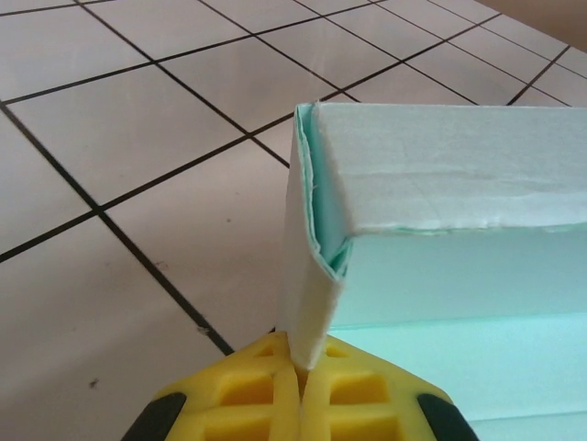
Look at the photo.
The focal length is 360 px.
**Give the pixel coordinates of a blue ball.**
No blue ball in view

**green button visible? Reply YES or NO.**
NO

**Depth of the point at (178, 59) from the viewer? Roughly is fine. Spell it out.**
Twenty-seven centimetres

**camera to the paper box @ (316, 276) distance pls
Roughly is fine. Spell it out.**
Six centimetres

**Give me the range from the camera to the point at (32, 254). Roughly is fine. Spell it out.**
Fifteen centimetres

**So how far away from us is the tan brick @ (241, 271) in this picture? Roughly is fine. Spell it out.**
Not in frame

